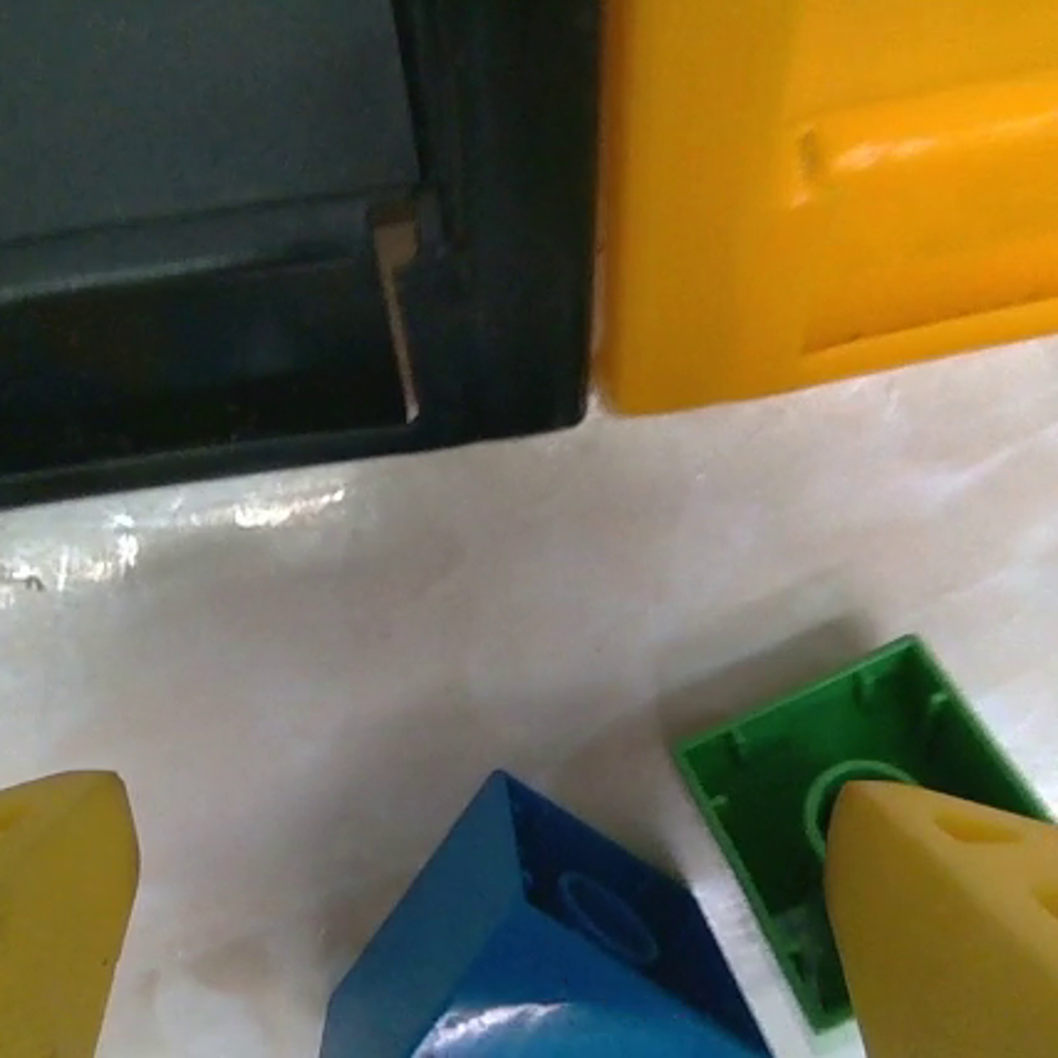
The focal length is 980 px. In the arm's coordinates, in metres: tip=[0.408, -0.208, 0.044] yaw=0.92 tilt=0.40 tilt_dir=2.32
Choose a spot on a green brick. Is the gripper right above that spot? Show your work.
Green brick: pixel (811, 786)
Where the gripper would land: (463, 733)
Offset right in the picture ~ 0.038 m
Offset up in the picture ~ -0.001 m
Picture right, in the arm's axes = (cos(yaw), sin(yaw)) = (cos(0.92), sin(0.92)) = (0.606, 0.796)
Picture up, in the arm's axes = (-sin(yaw), cos(yaw)) = (-0.796, 0.606)
Move = offset right * picture right + offset up * picture up = 0.038 * (0.606, 0.796) + (-0.001) * (-0.796, 0.606) = (0.024, 0.030) m
Goal = tip + move = (0.408, -0.208) + (0.024, 0.030) = (0.432, -0.178) m
Length of the move = sqrt(0.024**2 + 0.030**2) = 0.038 m
Lined up (within 0.02 m)? 0.038 >= 0.02, so no
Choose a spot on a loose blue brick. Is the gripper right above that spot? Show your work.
Loose blue brick: pixel (553, 960)
Where the gripper would land: (463, 733)
Offset right in the picture ~ 0.007 m
Offset up in the picture ~ -0.013 m
Picture right, in the arm's axes = (cos(yaw), sin(yaw)) = (cos(0.92), sin(0.92)) = (0.606, 0.796)
Picture up, in the arm's axes = (-sin(yaw), cos(yaw)) = (-0.796, 0.606)
Move = offset right * picture right + offset up * picture up = 0.007 * (0.606, 0.796) + (-0.013) * (-0.796, 0.606) = (0.015, -0.002) m
Goal = tip + move = (0.408, -0.208) + (0.015, -0.002) = (0.423, -0.210) m
Length of the move = sqrt(0.015**2 + (-0.002)**2) = 0.015 m
Lined up (within 0.02 m)? 0.015 < 0.02, so yes
